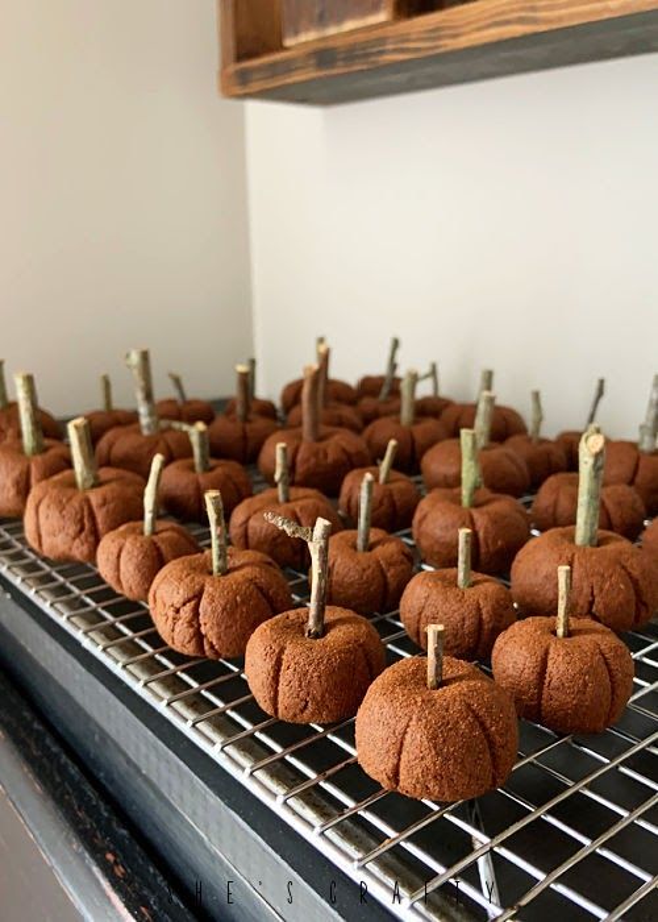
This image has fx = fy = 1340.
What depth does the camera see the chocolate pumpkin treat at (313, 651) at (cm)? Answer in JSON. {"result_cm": 38.6}
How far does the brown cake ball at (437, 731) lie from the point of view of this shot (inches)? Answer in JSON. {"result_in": 13.7}
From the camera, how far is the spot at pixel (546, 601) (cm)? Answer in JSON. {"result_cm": 42.9}
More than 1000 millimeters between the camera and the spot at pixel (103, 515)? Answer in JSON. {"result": false}
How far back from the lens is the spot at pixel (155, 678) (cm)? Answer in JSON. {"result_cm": 41.7}
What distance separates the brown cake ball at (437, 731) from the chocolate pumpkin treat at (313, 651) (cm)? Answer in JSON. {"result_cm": 5.2}
